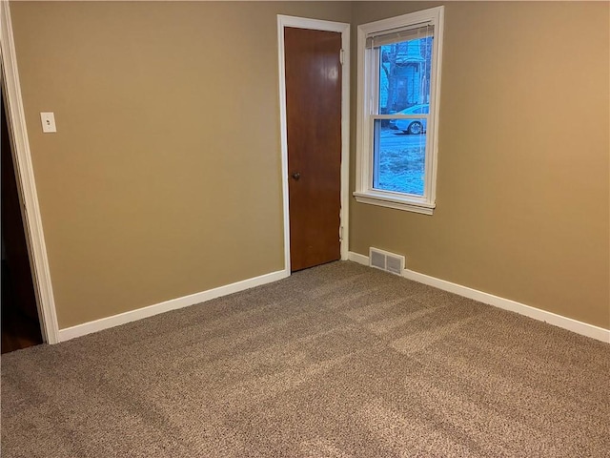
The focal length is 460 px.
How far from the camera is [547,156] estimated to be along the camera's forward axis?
2840 mm

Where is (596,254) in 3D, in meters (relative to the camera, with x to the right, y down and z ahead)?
(1.74, 0.15, 2.73)

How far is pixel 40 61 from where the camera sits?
2568 millimetres

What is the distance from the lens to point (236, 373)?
8.23 ft

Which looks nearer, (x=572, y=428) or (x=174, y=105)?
(x=572, y=428)

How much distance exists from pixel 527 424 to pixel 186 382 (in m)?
1.68

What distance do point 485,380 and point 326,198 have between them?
217cm

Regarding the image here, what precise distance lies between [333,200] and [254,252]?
0.93 meters

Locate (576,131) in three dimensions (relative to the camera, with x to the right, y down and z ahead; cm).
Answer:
(160, -58, 269)

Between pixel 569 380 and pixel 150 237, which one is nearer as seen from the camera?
pixel 569 380

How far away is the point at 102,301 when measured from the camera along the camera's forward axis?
3.05 metres

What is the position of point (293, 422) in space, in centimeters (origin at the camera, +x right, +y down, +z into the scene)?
(-5, 89, 210)

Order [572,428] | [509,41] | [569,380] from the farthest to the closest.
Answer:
[509,41] → [569,380] → [572,428]

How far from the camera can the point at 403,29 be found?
3.51 meters

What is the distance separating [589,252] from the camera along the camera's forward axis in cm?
276

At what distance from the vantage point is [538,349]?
2688 millimetres

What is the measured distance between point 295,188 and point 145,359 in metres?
1.86

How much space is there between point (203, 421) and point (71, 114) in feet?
6.29

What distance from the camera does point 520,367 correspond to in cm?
250

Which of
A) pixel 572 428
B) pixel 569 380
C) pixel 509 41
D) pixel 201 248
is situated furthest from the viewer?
pixel 201 248

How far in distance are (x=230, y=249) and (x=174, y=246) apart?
18.0 inches

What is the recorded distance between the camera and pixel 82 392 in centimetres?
236
